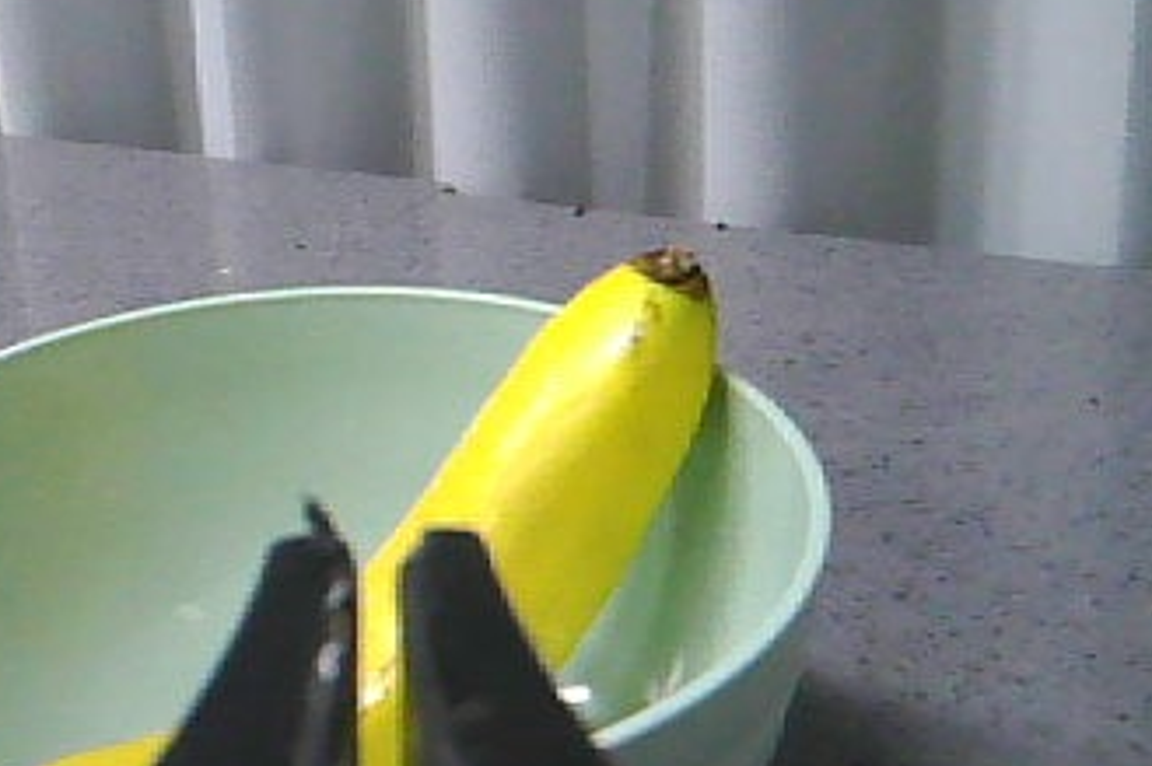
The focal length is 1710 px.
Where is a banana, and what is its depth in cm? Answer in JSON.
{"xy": [561, 470], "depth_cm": 33.9}
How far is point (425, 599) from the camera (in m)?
0.101
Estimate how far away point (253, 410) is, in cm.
41.1
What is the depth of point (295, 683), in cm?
9.1
